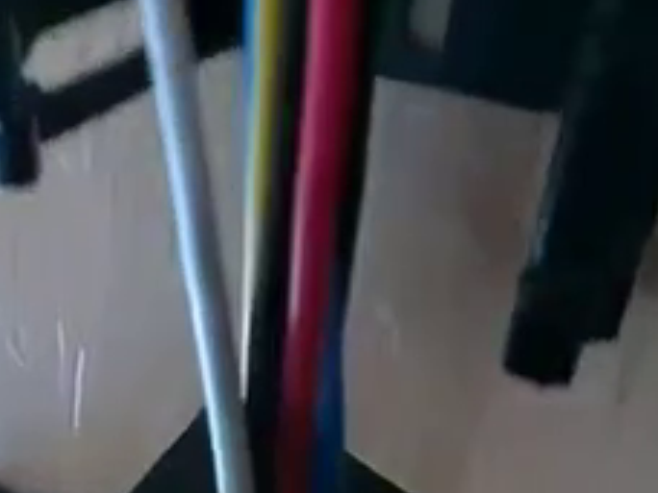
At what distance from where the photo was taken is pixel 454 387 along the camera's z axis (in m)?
0.124

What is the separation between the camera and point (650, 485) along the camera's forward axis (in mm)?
118

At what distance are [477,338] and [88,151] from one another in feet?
0.195

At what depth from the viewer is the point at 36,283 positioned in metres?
0.150

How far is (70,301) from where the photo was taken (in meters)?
0.148

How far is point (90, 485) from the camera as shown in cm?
16.8

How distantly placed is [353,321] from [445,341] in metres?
0.013

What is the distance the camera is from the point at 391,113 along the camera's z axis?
0.111 metres

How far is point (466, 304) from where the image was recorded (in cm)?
11.7

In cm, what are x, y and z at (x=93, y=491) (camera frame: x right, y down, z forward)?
(-4.4, 4.6, 16.8)

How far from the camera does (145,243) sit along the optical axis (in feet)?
0.444

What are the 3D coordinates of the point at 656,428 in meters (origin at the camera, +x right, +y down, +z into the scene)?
(0.037, 0.021, 0.115)

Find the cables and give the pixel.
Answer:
(275, 191)
